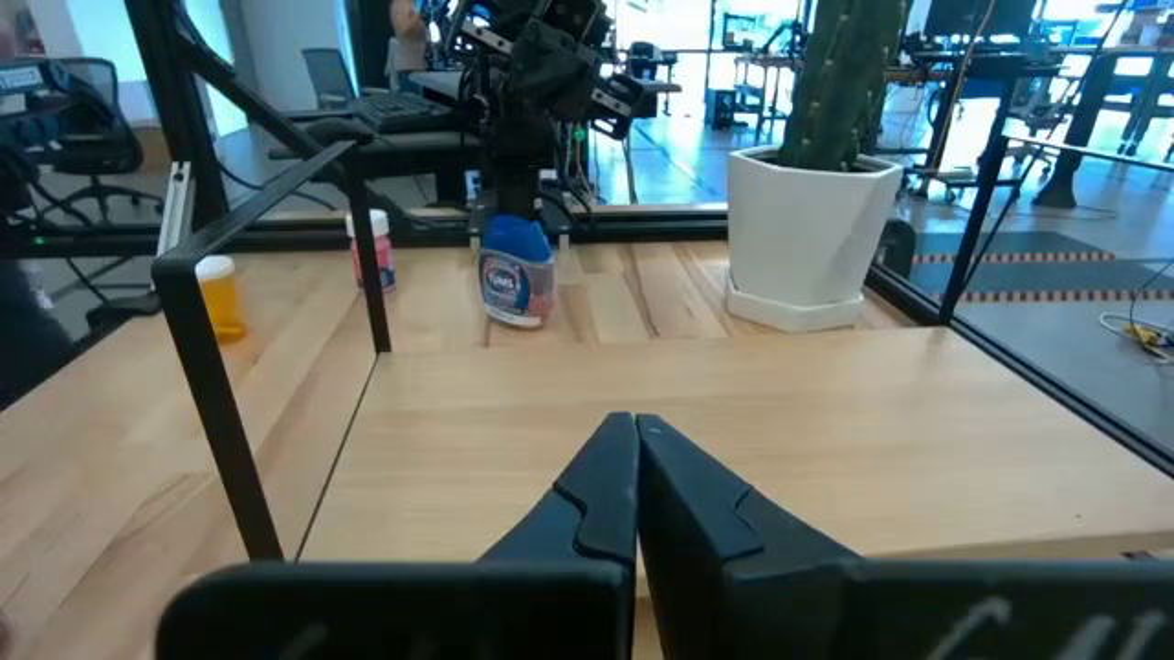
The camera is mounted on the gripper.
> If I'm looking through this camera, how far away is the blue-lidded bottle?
49.4 centimeters
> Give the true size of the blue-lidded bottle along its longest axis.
9.3 centimeters
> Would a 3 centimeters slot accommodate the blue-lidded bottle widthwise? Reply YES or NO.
NO
